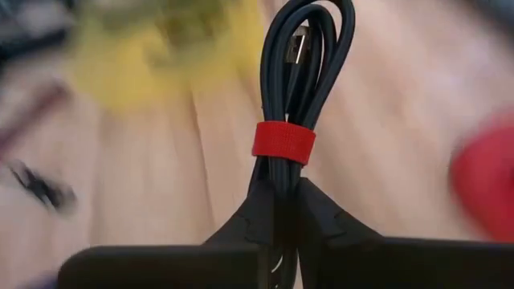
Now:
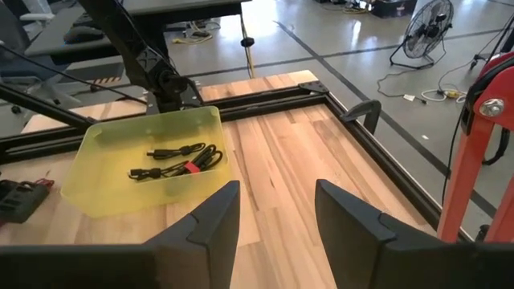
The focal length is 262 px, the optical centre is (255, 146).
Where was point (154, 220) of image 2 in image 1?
[181, 107]
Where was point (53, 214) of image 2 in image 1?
[72, 113]
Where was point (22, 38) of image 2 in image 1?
out of view
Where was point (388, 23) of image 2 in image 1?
out of view
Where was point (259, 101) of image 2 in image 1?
out of view
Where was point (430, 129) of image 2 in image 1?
out of view
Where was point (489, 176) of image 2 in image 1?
out of view
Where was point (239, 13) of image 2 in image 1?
out of view
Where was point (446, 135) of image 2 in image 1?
out of view
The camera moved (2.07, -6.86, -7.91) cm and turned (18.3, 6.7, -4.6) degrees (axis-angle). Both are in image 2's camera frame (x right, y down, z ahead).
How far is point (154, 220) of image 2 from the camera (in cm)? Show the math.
In image 1: (181, 107)
Lens distortion: small
Corrected for the turn = (181, 107) rotated by (-18.3, -6.7, 4.6) degrees = (147, 184)
Parallax in y = 184 - 220 = -36 px
Pixels from centre = 184 - 146 = 38 px
Depth = (focal length · move down - pixels from centre · move ahead) / parallax = (262 · (-6.86) - 38 · (-7.91)) / (-36) = (-1797.32 - (-300.58)) / (-36) = -1496.74 / (-36) = 41.6 cm
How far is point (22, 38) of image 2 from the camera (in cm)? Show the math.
In image 1: out of view, so can't triangulate
Depth ≈ 209.4 cm
